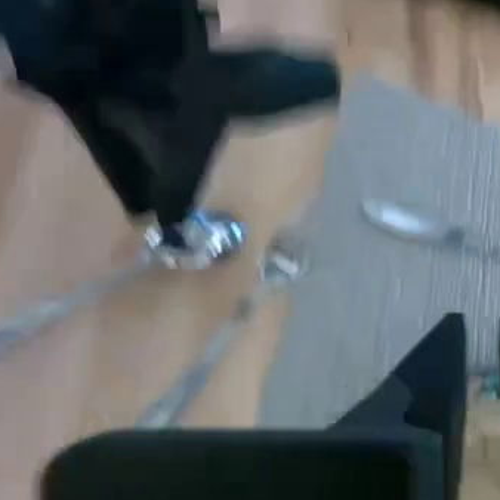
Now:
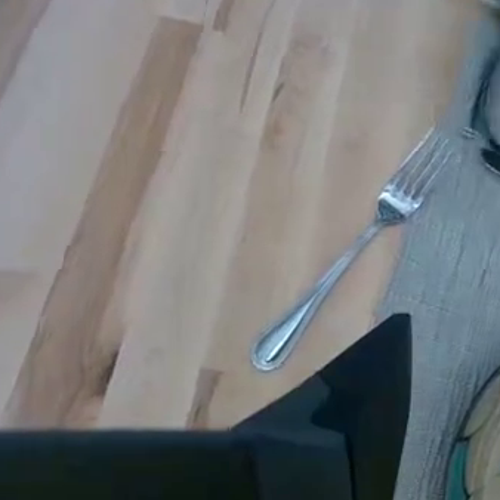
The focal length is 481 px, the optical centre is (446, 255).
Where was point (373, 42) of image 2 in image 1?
hidden
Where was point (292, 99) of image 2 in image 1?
hidden
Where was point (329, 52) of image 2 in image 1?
hidden
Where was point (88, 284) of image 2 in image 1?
out of view
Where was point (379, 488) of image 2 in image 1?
on the gripper
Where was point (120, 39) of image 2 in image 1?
out of view
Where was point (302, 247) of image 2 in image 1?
[179, 320]
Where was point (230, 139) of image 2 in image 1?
[89, 209]
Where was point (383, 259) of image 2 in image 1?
[271, 323]
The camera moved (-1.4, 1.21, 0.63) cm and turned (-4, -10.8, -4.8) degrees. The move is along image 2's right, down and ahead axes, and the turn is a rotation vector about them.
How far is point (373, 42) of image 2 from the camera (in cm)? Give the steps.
In image 1: hidden, so can't triangulate
Estimated depth ≈ 37.7 cm
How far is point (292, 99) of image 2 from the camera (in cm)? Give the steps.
In image 1: hidden, so can't triangulate
Estimated depth ≈ 34.6 cm
